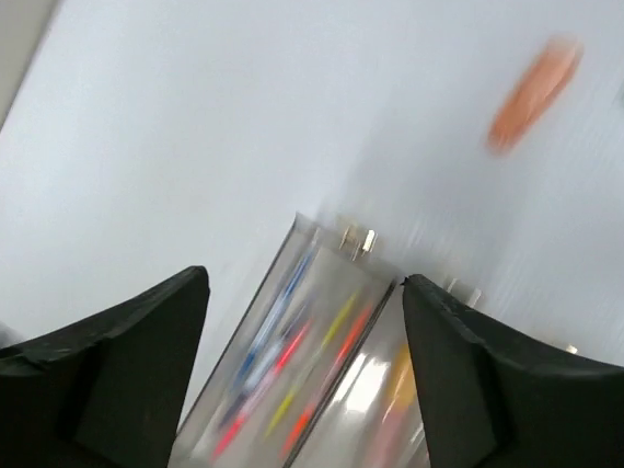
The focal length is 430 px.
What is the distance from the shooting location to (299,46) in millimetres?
366

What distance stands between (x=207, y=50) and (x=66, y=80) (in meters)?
0.149

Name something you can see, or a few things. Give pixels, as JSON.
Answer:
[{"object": "clear containers", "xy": [299, 362]}]

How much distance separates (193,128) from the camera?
383 millimetres

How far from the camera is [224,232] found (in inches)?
14.54

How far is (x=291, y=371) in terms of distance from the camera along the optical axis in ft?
1.134

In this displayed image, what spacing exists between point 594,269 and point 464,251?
0.092m

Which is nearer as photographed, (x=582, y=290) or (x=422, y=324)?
(x=422, y=324)

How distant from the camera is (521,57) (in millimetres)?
324

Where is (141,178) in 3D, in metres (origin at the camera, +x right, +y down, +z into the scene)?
(-0.154, -0.051, 0.391)

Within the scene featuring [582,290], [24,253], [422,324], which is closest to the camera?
[422,324]

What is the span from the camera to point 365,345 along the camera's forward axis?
0.336 m

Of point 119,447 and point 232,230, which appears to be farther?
point 232,230

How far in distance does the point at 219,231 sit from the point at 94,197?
0.429ft

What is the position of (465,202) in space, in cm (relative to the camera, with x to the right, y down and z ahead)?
(11.8, -2.4, 32.7)

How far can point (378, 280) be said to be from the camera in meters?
0.337

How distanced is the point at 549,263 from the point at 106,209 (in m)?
0.376

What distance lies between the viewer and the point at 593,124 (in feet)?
1.018
